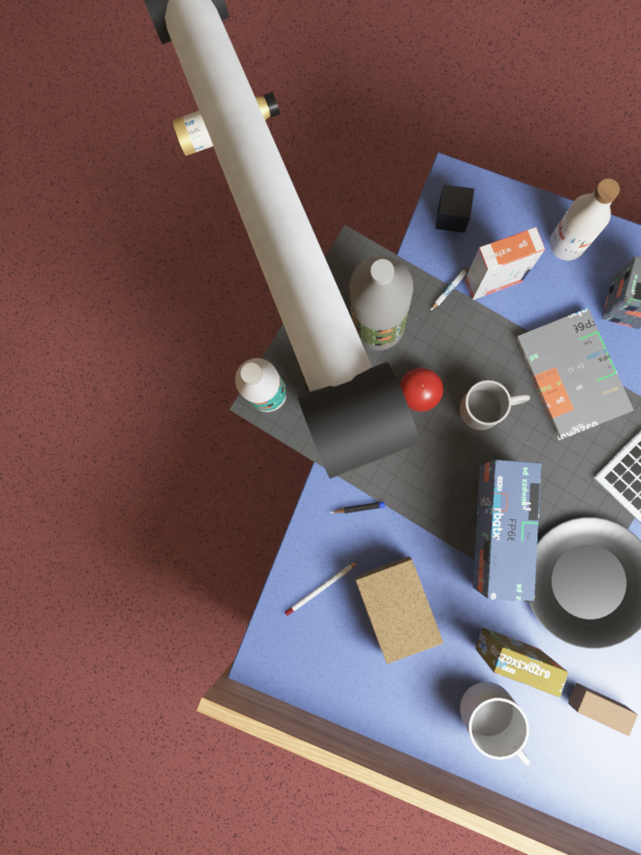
How far off is the book at (573, 374) from whoever took this picture?

1.32 m

How much further from the lens than the pencil at (451, 286) is pixel (351, 218)?

0.65 m

Need depth of the box at (398, 609) from the camera.

1.24 m

What's the z-distance of pixel (502, 499) from the camera?

1.17 m

I'd like the distance from the camera to pixel (502, 726).

1.29 m

